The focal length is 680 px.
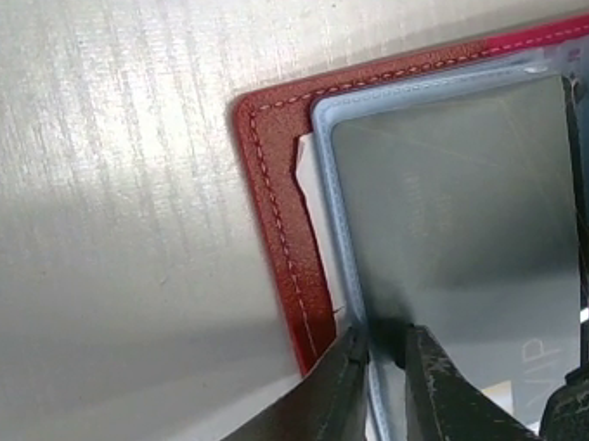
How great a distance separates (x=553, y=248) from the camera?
162mm

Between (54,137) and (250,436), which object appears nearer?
(250,436)

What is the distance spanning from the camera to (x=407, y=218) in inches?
5.76

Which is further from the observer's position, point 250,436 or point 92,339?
point 92,339

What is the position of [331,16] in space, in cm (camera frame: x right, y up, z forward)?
(0.8, 4.1, 13.9)

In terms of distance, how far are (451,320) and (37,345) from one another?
8.6 centimetres

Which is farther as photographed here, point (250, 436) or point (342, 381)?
point (342, 381)

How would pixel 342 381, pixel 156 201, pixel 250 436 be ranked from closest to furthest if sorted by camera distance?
1. pixel 250 436
2. pixel 342 381
3. pixel 156 201

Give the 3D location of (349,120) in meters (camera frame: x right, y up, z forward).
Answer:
(0.011, 0.020, 0.140)

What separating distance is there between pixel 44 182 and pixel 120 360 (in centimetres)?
3.5

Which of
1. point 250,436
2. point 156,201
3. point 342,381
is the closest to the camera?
point 250,436

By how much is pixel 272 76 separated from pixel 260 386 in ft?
0.21

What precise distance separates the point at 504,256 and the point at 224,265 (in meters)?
0.07

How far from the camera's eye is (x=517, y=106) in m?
0.15

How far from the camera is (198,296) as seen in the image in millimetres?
134

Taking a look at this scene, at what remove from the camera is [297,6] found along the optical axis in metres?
0.14

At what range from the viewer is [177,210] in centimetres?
13.0

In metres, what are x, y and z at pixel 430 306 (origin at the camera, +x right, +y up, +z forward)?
(0.031, -0.020, 0.151)

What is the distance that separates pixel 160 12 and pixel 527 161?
0.09 m

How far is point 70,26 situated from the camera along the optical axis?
0.12 m

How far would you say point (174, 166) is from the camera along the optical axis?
0.13m

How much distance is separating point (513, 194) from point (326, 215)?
0.05m

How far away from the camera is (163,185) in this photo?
12.9 centimetres
